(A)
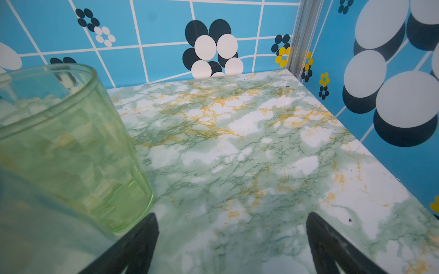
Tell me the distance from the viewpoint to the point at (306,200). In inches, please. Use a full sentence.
From the lens, the point at (306,200) is about 7.3 in away.
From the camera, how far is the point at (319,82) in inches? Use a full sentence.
Judging by eye, the point at (319,82) is 15.5 in from the camera.
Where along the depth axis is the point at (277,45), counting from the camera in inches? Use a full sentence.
Judging by eye, the point at (277,45) is 16.7 in from the camera.
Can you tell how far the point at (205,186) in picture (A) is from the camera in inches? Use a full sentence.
The point at (205,186) in picture (A) appears at a camera distance of 7.8 in.
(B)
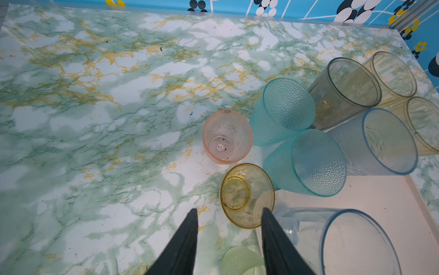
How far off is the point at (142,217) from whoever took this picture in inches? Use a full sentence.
From where the picture was taken, the point at (142,217) is about 9.1 in away.
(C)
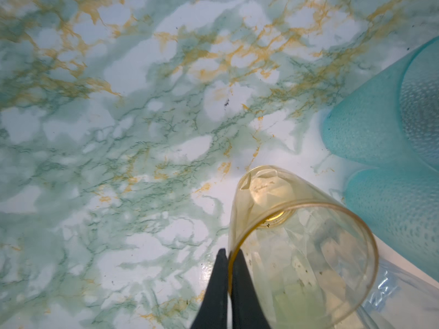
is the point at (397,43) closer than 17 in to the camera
Yes
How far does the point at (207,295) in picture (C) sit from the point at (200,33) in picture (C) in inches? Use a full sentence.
The actual distance between the point at (200,33) in picture (C) and the point at (207,295) in picture (C) is close to 9.3 in.
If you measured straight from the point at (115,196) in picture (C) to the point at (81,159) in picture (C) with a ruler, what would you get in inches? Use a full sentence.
Measured point to point, the point at (115,196) in picture (C) and the point at (81,159) in picture (C) are 2.3 in apart.
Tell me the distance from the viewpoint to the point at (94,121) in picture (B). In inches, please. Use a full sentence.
The distance between the lens and the point at (94,121) in picture (B) is 10.3 in.
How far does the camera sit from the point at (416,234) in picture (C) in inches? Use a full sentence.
The depth of the point at (416,234) in picture (C) is 4.6 in.
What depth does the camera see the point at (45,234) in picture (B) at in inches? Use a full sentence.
From where the picture was taken, the point at (45,234) in picture (B) is about 8.1 in away.
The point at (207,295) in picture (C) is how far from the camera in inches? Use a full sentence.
Measured from the camera, the point at (207,295) in picture (C) is 2.7 in away.
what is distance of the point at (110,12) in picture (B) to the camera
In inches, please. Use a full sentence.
Seen from the camera, the point at (110,12) in picture (B) lies at a depth of 13.3 in.
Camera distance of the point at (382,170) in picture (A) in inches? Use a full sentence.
The photo places the point at (382,170) in picture (A) at a depth of 8.3 in.
